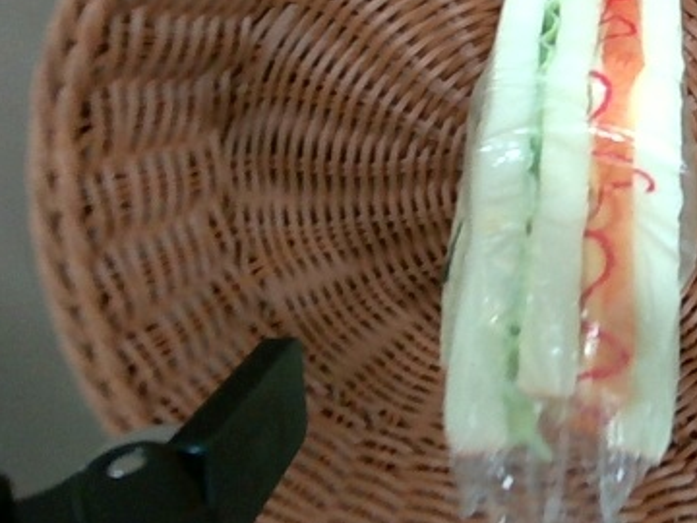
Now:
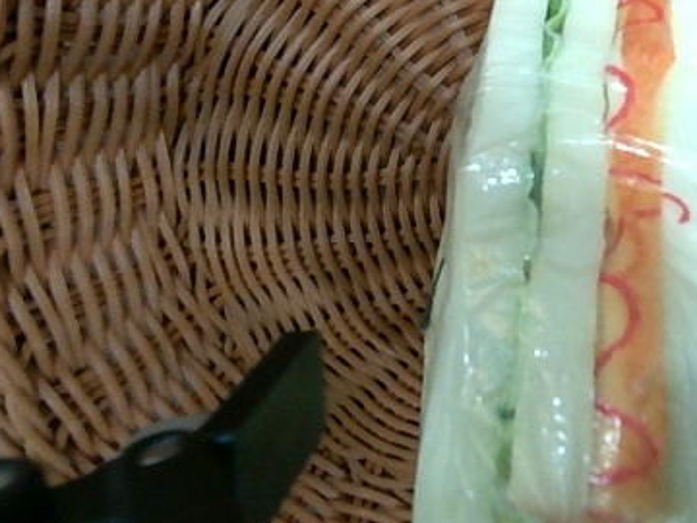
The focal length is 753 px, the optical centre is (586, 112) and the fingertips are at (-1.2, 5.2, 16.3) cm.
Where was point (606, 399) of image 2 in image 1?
[589, 319]
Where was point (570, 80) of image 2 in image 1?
[561, 82]
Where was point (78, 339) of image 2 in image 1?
[149, 301]
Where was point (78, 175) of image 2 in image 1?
[149, 163]
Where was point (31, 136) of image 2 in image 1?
[116, 130]
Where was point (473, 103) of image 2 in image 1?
[483, 100]
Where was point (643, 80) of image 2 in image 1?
[619, 81]
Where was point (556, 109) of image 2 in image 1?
[550, 104]
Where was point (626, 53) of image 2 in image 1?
[605, 60]
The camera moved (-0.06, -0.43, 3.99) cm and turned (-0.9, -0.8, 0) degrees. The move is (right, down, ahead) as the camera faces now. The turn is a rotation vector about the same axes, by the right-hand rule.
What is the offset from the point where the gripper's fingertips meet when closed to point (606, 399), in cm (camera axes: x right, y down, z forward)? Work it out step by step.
Same point in image 1: (589, 319)
Lens distortion: small
With the camera's turn undone = (589, 319) rotated by (0.9, 0.8, 0) degrees = (599, 306)
Parallax in y = 306 - 399 = -93 px
Pixels from centre = 306 - 112 = 194 px
Depth = (focal length × move down - pixels from centre × move ahead) / parallax = (753 × (-0.43) - 194 × 3.99) / (-93) = (-323.79 - 774.06) / (-93) = -1097.85 / (-93) = 11.8 cm
Right of the camera = (x - centre x) × depth / focal length = (606 - 586) × 11.8 / 753 = 0.3 cm
Down from the camera = (y - centre y) × depth / focal length = (399 - 112) × 11.8 / 753 = 4.5 cm
Offset = (right, down, depth) - fingertips = (0.3, 4.5, 11.8) - (-1.2, 5.2, 16.3) = (1.5, -0.7, -4.5) cm
Would the fingertips close on that exact spot? maybe
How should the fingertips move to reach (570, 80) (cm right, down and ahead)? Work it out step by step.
Same point in image 1: (561, 82)
Lens distortion: small, but the point shifts too little to triangulate reliably
Depth by eye ≈ 15.1 cm
Right of the camera = (x - centre x) × depth / focal length = (570 - 586) × 15.1 / 753 = -0.3 cm
Down from the camera = (y - centre y) × depth / focal length = (80 - 112) × 15.1 / 753 = -0.6 cm
Offset = (right, down, depth) - fingertips = (-0.3, -0.6, 15.1) - (-1.2, 5.2, 16.3) = (0.9, -5.8, -1.2) cm
Would the fingertips close on that exact spot? no
